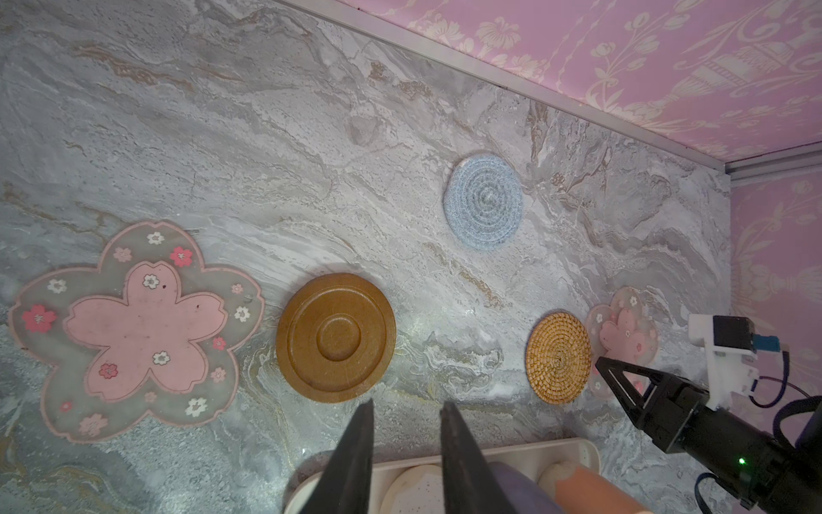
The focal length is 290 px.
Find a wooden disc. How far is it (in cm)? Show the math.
Location: (338, 327)
Opposite edges: (276, 337), (395, 337)
Span in the image = 395 - 276 = 119 px
Real span ≈ 10.8 cm
Distance = focal length * real span / span in the image = 290 * 10.8 / 119 = 26.3 cm
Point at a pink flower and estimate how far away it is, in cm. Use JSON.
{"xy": [181, 255], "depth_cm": 23.3}
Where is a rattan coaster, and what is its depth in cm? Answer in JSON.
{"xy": [558, 354], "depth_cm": 36.7}
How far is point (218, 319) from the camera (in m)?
0.240
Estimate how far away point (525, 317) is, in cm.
35.7
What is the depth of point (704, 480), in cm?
47.2
